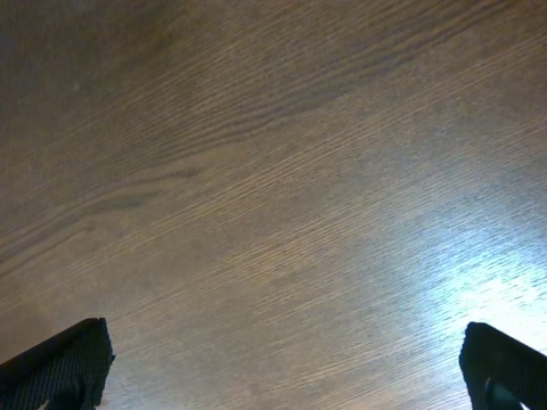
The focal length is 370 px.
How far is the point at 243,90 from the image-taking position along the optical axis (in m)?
0.262

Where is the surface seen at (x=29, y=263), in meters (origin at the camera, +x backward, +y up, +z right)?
(-0.303, -0.048, -0.198)

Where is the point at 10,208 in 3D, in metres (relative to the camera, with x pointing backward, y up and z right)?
(-0.295, -0.003, -0.208)

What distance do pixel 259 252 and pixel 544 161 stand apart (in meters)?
0.214

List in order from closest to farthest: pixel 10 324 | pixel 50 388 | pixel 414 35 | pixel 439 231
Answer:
pixel 50 388, pixel 414 35, pixel 439 231, pixel 10 324

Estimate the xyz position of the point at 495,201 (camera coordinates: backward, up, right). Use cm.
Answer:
(-26.1, 0.3, 16.0)

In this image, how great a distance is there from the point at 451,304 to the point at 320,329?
0.102m

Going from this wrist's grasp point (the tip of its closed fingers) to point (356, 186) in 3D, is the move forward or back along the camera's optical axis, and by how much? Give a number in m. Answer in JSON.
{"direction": "forward", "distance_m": 0.173}

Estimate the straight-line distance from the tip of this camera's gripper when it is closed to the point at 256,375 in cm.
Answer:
23.4

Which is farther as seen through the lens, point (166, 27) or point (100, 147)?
point (100, 147)

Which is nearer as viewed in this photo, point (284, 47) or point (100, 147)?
point (284, 47)

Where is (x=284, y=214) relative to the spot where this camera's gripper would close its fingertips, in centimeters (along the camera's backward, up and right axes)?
(-18.1, 2.7, 0.6)

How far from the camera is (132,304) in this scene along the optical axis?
301 mm

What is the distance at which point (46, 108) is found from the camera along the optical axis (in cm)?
27.7

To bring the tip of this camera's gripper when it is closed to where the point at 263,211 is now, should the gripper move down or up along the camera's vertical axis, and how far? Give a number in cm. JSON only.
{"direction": "up", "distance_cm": 3.0}

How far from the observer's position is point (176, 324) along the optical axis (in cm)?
30.1

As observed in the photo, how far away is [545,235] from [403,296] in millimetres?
111

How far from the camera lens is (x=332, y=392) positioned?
0.987 feet

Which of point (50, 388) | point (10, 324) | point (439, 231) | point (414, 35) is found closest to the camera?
point (50, 388)

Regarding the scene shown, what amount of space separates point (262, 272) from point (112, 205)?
4.99 inches

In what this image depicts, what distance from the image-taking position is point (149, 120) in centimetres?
27.2

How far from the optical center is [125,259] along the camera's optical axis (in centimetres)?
29.4

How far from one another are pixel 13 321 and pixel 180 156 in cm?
20.5

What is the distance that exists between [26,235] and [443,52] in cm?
34.1

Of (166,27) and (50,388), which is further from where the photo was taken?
(166,27)

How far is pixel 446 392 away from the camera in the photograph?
29.2 centimetres

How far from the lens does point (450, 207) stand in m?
0.265
